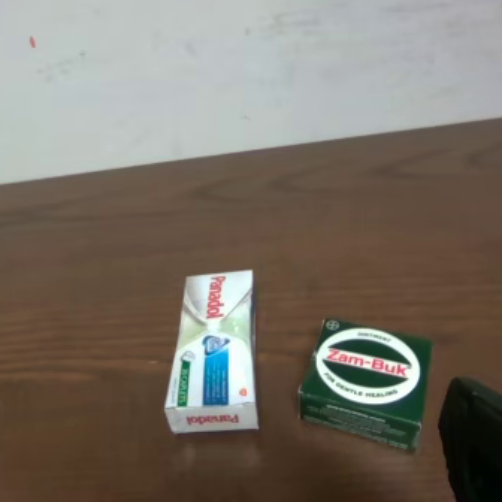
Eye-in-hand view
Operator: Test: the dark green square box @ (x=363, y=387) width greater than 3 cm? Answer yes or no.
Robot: yes
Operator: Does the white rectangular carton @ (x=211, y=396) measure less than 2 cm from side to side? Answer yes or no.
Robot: no
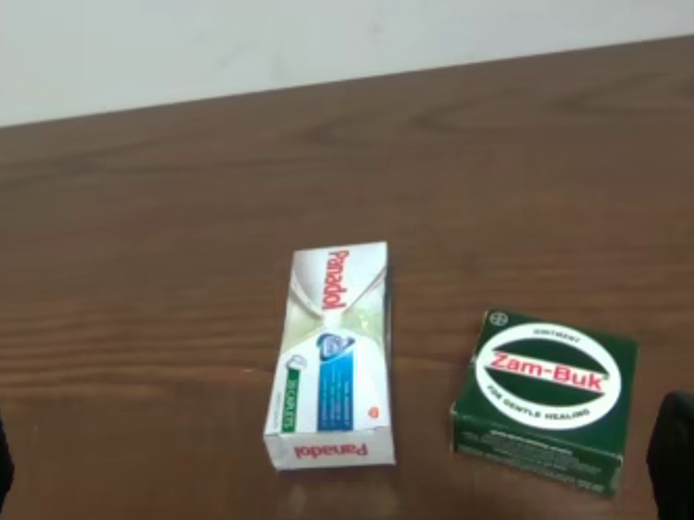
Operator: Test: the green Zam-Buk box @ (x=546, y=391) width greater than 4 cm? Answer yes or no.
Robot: yes
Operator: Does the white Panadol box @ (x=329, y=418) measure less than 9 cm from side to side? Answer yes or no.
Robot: yes
